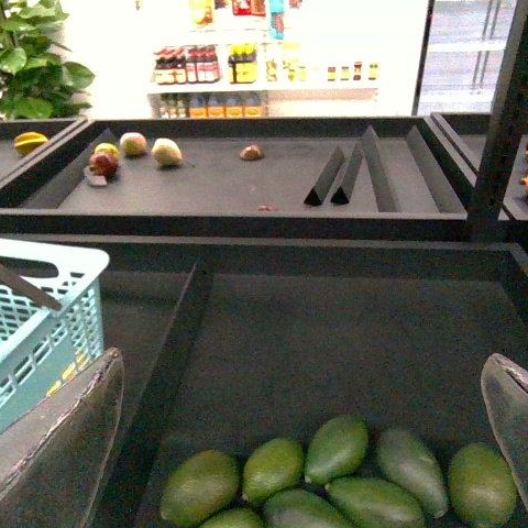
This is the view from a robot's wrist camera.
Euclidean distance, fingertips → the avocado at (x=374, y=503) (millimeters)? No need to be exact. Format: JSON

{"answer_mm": 413}

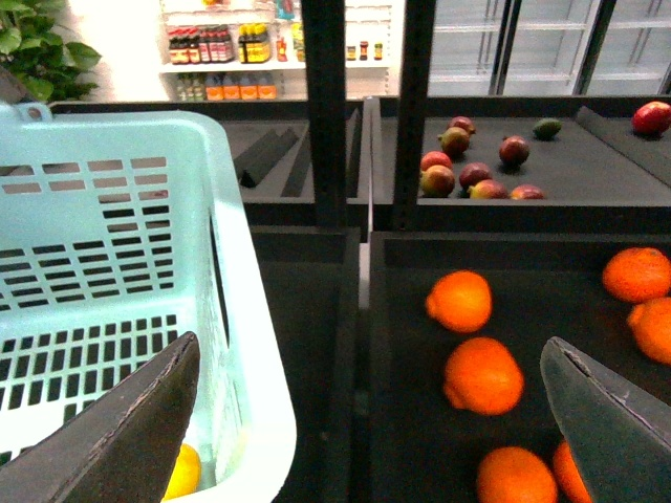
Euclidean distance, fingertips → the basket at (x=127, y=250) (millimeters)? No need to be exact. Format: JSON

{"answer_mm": 329}

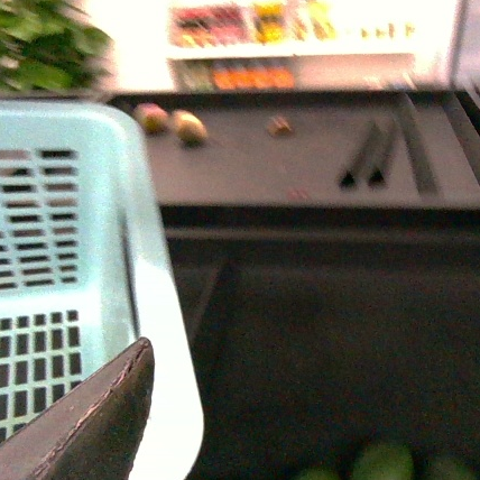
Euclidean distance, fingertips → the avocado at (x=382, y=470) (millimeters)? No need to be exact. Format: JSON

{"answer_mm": 408}

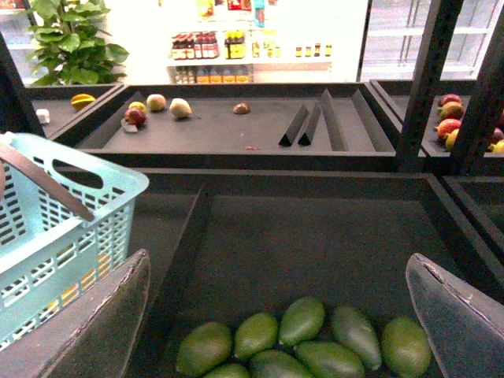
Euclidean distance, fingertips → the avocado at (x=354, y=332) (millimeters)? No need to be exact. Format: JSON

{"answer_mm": 436}

